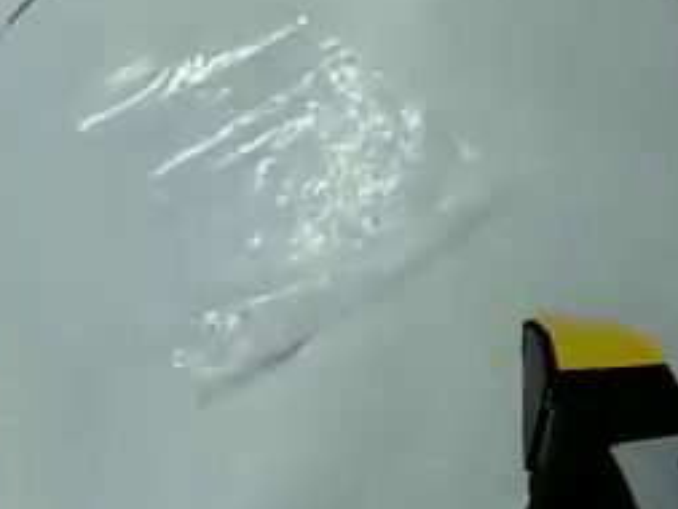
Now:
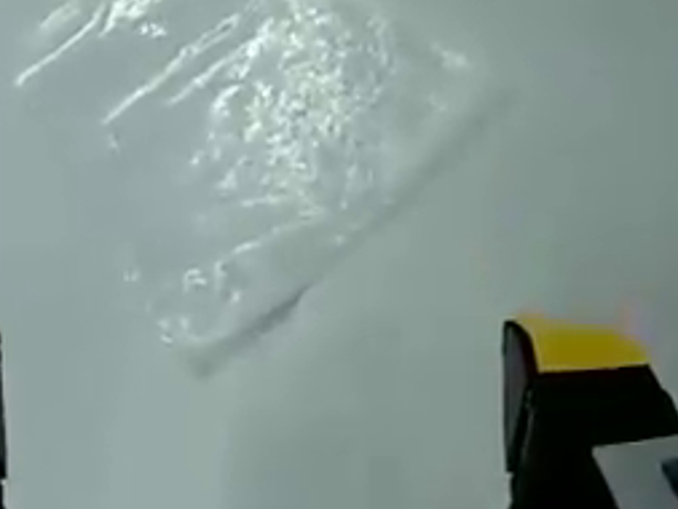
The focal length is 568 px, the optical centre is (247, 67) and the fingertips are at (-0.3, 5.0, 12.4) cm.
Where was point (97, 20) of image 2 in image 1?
[161, 81]
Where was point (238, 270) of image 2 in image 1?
[251, 318]
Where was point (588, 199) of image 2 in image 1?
[572, 291]
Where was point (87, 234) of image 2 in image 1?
[125, 270]
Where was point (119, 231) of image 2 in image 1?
[154, 272]
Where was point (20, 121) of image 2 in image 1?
[79, 164]
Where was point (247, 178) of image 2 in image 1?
[274, 239]
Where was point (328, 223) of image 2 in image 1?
[335, 287]
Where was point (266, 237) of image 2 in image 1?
[281, 292]
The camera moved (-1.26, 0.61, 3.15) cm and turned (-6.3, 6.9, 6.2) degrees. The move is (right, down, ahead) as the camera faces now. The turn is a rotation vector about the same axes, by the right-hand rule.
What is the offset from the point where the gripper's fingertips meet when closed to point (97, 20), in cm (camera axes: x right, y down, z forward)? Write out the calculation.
Same point in image 1: (161, 81)
Lens distortion: too large to triangulate
Estimated depth ~ 34.6 cm
Right of the camera ~ -9.4 cm
Down from the camera ~ -3.0 cm
From the fingertips = (right, down, depth) - fingertips = (-9.4, -3.0, 34.6) - (-0.3, 5.0, 12.4) = (-9.1, -8.0, 22.2) cm
Between the fingers? no
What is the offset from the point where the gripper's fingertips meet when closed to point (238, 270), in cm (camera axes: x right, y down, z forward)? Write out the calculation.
Same point in image 1: (251, 318)
Lens distortion: too large to triangulate
Estimated depth ~ 21.1 cm
Right of the camera ~ -0.4 cm
Down from the camera ~ 7.9 cm
From the fingertips = (right, down, depth) - fingertips = (-0.4, 7.9, 21.1) - (-0.3, 5.0, 12.4) = (-0.1, 2.9, 8.7) cm
Between the fingers? no
